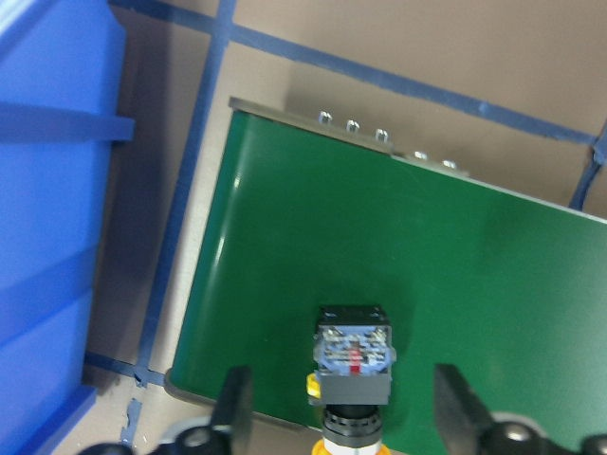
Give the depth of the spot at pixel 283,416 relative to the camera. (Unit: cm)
23.6 centimetres
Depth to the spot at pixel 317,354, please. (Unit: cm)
20.7 centimetres
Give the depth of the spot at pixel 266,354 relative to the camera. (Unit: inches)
9.0 inches
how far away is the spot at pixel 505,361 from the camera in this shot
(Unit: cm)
22.9 centimetres
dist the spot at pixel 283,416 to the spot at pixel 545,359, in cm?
14.1 centimetres
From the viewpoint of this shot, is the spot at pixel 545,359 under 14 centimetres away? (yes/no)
No
